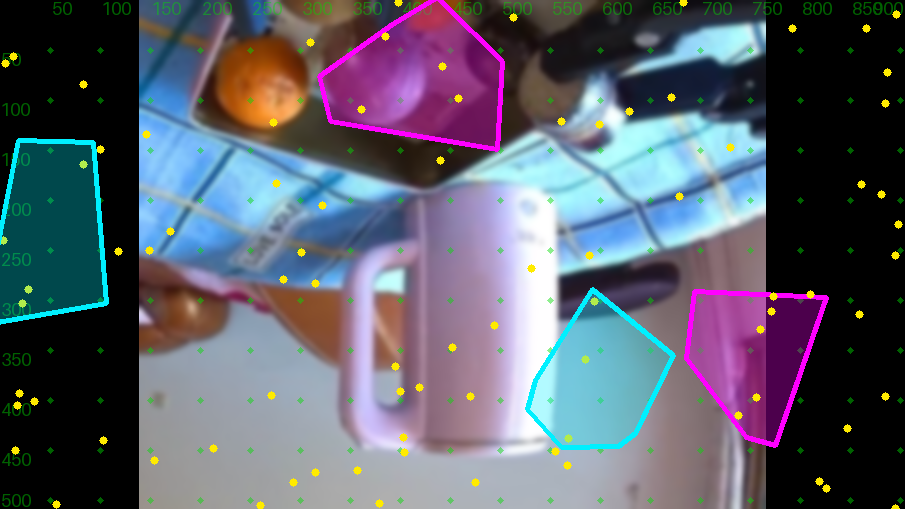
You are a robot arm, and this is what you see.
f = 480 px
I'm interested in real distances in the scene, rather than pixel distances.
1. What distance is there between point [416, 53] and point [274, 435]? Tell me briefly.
Roughly 2.41 m.
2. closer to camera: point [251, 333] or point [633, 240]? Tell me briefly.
Point [633, 240], I think.
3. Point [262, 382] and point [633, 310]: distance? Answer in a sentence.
I get 1.83 m.
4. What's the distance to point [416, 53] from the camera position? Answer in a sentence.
It's roughly 0.19 m from the lens.
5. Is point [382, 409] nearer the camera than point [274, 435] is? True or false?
True.
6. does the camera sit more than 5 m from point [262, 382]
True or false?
False.
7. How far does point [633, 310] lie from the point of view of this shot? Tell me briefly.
2.08 m, roughly.
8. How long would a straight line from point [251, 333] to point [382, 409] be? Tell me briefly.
Looks like 2.25 m.
